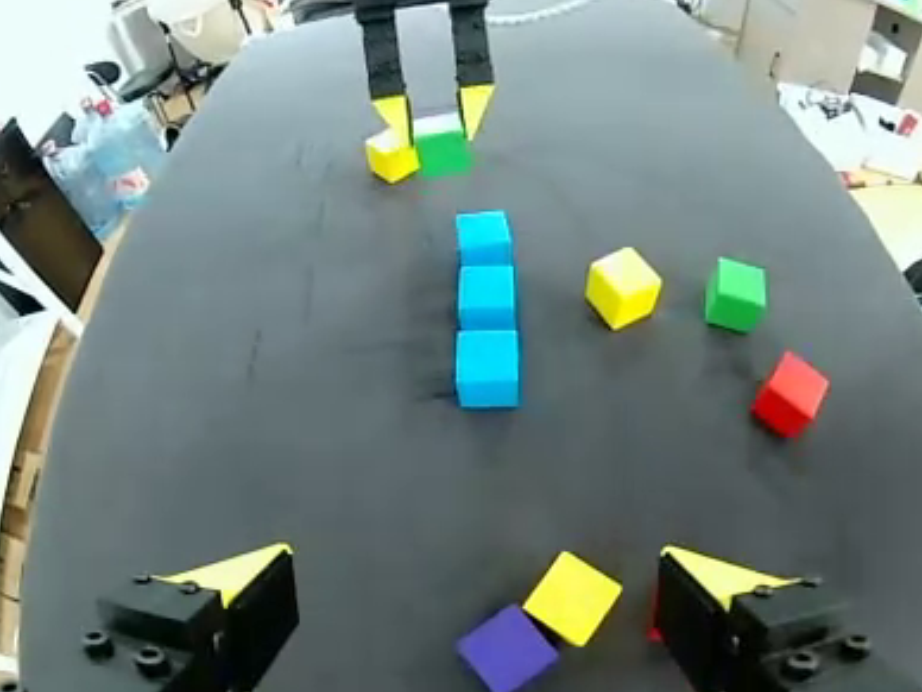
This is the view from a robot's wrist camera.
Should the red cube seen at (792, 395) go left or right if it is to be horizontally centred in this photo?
Left

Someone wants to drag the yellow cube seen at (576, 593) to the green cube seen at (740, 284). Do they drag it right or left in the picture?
Right

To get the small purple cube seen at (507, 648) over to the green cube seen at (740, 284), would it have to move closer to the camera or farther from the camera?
Farther

